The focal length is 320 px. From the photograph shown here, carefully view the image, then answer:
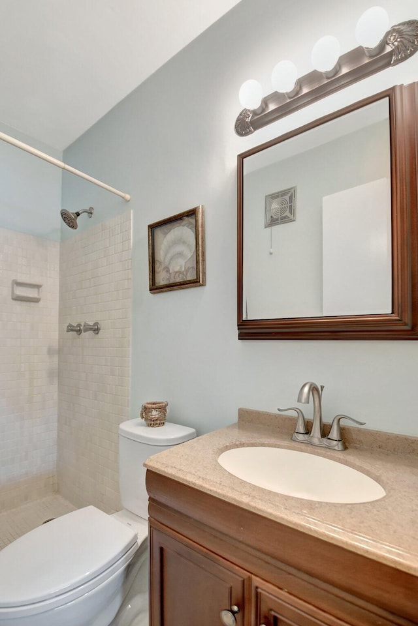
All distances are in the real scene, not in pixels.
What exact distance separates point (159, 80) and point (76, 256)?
1265mm

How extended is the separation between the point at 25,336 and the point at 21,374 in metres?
0.27

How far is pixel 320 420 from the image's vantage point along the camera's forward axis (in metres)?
1.02

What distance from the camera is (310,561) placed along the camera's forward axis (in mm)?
597

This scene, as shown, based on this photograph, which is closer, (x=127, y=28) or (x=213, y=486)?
(x=213, y=486)

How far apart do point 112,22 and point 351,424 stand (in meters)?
2.05

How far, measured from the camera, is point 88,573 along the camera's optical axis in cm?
102

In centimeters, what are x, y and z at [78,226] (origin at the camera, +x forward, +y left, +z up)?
(235, 97, 64)

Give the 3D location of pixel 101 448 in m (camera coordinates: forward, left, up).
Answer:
(2.01, 0.68, -0.87)

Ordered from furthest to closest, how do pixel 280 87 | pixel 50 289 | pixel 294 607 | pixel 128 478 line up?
pixel 50 289 → pixel 128 478 → pixel 280 87 → pixel 294 607

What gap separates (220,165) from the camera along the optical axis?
145 centimetres

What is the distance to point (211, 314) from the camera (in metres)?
1.45

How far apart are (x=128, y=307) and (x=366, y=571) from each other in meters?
1.62

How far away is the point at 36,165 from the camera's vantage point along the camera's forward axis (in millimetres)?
2393

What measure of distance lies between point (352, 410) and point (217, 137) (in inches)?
50.6

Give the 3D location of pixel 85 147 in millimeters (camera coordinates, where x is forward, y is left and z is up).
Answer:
(2311, 901, 1217)

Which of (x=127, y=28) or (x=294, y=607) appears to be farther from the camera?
(x=127, y=28)

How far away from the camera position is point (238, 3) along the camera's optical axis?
140 centimetres

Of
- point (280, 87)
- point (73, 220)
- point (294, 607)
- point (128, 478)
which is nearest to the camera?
point (294, 607)

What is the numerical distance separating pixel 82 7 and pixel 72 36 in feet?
0.57

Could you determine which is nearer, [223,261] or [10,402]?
[223,261]

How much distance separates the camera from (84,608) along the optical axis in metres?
1.02

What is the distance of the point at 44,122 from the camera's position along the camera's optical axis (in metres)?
2.21
